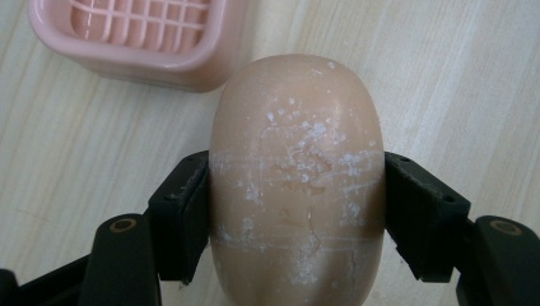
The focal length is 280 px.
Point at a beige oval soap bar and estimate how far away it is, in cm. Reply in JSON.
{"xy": [297, 154], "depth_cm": 7.4}
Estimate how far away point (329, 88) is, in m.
0.078
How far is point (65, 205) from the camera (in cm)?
14.7
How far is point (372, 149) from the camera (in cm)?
8.0
